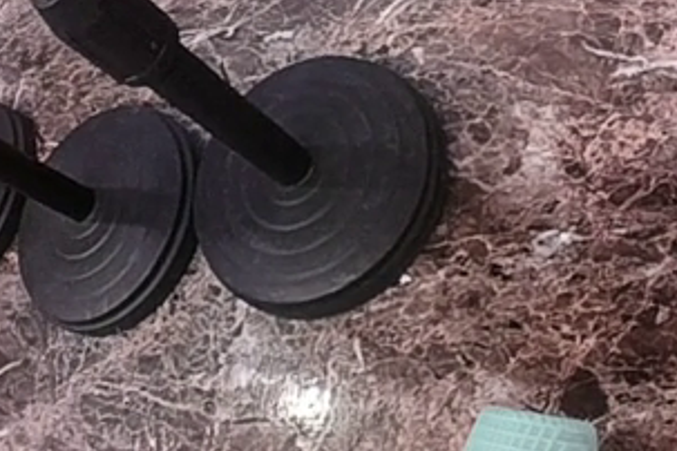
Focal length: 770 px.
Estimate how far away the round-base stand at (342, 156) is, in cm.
29.7
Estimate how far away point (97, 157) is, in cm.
33.8
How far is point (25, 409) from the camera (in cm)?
32.7
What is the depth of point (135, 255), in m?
0.309
